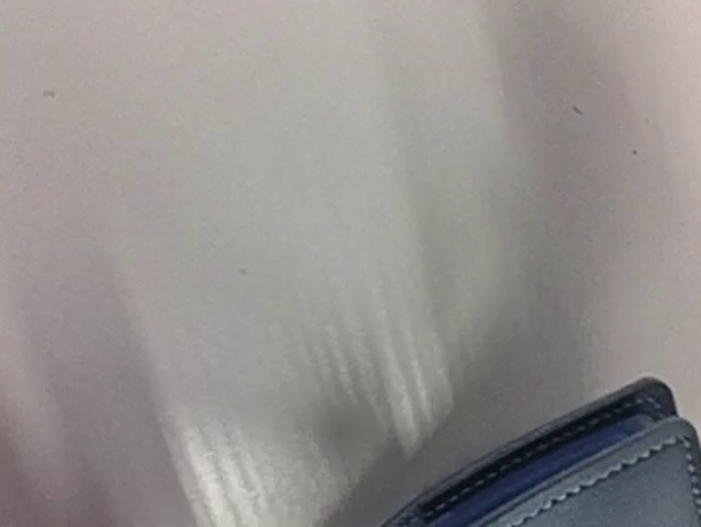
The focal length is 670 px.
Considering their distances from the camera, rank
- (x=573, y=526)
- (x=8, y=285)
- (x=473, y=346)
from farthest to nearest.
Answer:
(x=473, y=346) → (x=573, y=526) → (x=8, y=285)

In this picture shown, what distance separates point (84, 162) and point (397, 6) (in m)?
0.065

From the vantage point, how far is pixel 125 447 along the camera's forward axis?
0.097 metres

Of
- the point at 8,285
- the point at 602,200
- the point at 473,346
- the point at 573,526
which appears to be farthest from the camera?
the point at 602,200

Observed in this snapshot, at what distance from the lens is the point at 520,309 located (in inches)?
5.48

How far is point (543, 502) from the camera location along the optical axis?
111 millimetres

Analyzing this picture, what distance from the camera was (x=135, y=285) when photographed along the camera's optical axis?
0.098 metres

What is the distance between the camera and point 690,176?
175 millimetres

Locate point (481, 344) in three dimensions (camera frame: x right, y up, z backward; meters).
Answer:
(0.027, -0.017, -0.134)

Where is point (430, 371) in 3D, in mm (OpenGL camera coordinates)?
(15, -21, -127)

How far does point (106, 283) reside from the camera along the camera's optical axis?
96 mm

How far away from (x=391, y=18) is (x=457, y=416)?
8.0 cm

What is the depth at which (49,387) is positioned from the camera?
0.091 m

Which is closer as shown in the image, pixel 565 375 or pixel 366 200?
pixel 366 200

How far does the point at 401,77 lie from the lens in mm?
122

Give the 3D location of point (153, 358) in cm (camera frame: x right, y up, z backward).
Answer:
(-3.1, -1.4, -9.9)

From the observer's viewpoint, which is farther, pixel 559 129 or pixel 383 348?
pixel 559 129

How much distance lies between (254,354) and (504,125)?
0.232 feet

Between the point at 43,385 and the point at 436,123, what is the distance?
84mm

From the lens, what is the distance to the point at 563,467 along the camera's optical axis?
0.116 meters

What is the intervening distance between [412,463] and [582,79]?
0.319 feet

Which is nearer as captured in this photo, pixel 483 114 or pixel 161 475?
pixel 161 475

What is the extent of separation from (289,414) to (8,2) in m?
0.081
